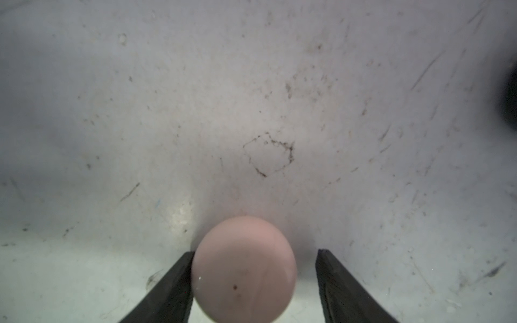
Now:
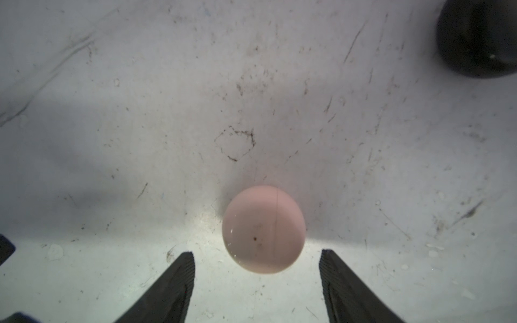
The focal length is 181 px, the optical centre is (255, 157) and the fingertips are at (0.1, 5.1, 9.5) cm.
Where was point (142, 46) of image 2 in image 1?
[171, 1]
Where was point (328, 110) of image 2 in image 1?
[383, 139]
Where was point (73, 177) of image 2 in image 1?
[24, 156]
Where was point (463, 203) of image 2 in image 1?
[488, 261]
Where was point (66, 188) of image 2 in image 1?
[11, 167]
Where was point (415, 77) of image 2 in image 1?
[476, 124]
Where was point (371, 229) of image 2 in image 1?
[397, 277]
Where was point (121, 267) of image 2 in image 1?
[75, 290]
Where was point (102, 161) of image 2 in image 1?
[77, 142]
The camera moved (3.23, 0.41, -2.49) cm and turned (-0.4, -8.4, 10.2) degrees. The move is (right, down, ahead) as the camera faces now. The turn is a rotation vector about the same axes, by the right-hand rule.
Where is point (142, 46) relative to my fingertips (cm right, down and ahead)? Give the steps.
Match in image 1: (171, 1)
Lens distortion: small
With the camera's turn undone = (171, 1) rotated by (0.4, 8.4, -10.2) degrees = (177, 23)
Shift in x = 177 - 142 = 35 px
Pixels from centre = 177 - 255 = -78 px
Depth = (focal length · move right - pixels from centre · move ahead) / shift = (181 · 3.23 - (-78) · (-2.49)) / 35 = (584.63 - 194.22) / 35 = 390.41 / 35 = 11.2 cm
Right of the camera ≈ -7.0 cm
Down from the camera ≈ -6.4 cm
Offset = (right, down, depth) - fingertips = (-7.0, -6.4, 11.2) - (0.1, 5.1, 9.5) = (-7.1, -11.5, 1.7) cm
If I closed now, would that point be between the fingertips? no
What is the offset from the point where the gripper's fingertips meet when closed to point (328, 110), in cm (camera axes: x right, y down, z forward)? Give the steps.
Match in image 1: (383, 139)
Lens distortion: small
With the camera's turn undone = (383, 139) rotated by (0.4, 8.4, -10.2) degrees = (421, 108)
Shift in x = 421 - 328 = 93 px
Pixels from centre = 421 - 255 = 166 px
Depth = (focal length · move right - pixels from centre · move ahead) / shift = (181 · 3.23 - 166 · (-2.49)) / 93 = (584.63 - (-413.34)) / 93 = 997.97 / 93 = 10.7 cm
Right of the camera ≈ 4.4 cm
Down from the camera ≈ -2.6 cm
Offset = (right, down, depth) - fingertips = (4.4, -2.6, 10.7) - (0.1, 5.1, 9.5) = (4.3, -7.7, 1.2) cm
If I closed now, would that point be between the fingertips? no
